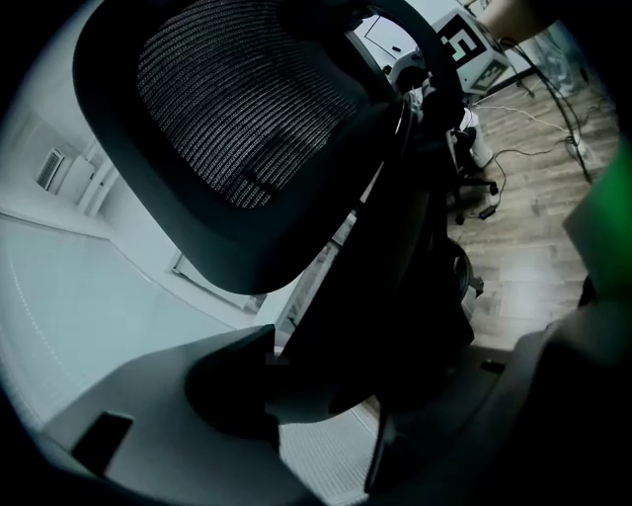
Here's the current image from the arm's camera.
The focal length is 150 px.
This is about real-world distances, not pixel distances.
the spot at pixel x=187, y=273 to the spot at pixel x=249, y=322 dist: 0.88 m
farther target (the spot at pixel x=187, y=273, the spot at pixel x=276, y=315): The spot at pixel x=187, y=273
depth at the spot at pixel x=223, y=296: 1.47 m
